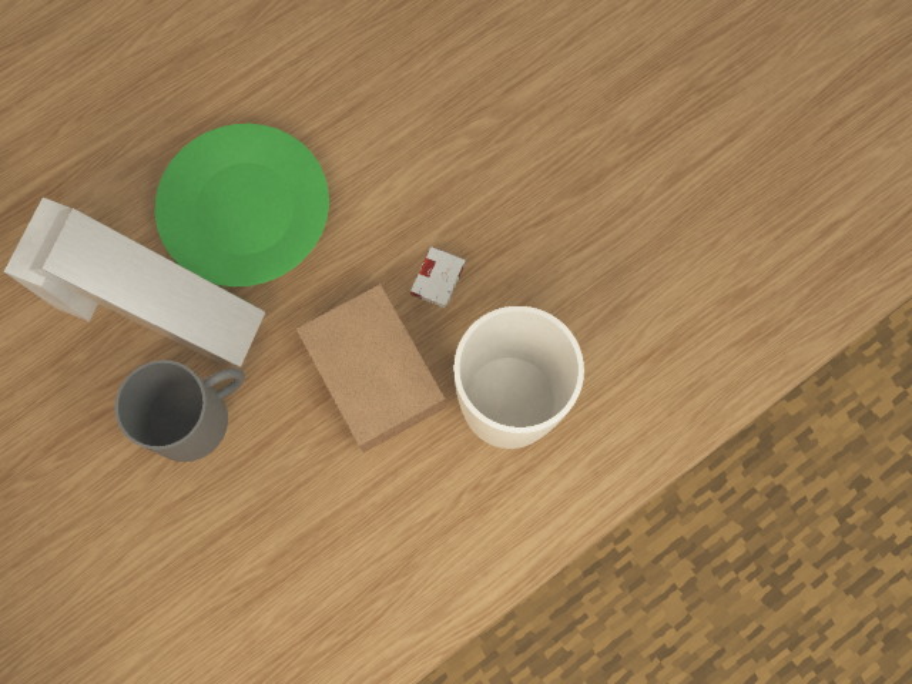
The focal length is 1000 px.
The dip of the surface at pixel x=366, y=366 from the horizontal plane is 0°.
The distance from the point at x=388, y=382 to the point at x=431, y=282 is 0.13 m.
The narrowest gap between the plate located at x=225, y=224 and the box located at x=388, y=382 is 0.07 m.
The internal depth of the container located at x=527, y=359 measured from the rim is 0.16 m.
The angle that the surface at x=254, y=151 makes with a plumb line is 68°.
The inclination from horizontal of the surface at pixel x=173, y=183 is 20°.
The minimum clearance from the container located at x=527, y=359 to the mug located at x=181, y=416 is 0.22 m.
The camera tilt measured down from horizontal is 76°.
